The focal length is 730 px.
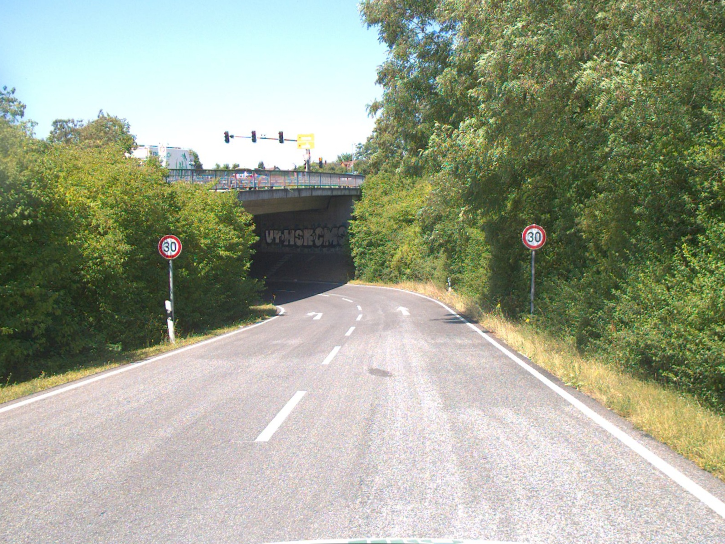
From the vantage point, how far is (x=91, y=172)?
58.9 ft

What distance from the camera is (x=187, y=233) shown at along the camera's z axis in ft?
73.5

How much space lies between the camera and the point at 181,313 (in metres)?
22.0

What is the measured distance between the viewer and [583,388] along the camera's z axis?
31.7 ft

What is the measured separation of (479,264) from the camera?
90.4ft

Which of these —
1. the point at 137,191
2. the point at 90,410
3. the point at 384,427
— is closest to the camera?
the point at 384,427

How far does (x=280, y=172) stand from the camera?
42490mm

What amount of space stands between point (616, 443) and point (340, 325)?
16.0 metres

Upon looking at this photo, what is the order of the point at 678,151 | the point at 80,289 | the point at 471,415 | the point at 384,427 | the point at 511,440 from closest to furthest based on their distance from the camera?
the point at 511,440
the point at 384,427
the point at 471,415
the point at 678,151
the point at 80,289

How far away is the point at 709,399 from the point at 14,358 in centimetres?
1057

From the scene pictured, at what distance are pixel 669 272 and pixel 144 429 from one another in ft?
21.7

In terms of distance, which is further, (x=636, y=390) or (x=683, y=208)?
(x=683, y=208)

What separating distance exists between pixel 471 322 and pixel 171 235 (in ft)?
29.5

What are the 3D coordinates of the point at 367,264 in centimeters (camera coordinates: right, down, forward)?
(35, -51, 5292)

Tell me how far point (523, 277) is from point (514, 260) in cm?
256

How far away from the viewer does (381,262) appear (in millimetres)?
49015

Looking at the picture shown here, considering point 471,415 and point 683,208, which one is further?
point 683,208

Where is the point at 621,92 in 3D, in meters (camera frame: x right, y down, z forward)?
(3.14, -2.08, 8.86)

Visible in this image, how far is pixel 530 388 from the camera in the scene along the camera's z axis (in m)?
9.55

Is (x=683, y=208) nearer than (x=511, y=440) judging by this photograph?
No

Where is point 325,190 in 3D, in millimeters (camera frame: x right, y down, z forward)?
(-2557, -5323, 50227)

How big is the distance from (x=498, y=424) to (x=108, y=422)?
4130 mm

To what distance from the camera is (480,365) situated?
1185cm
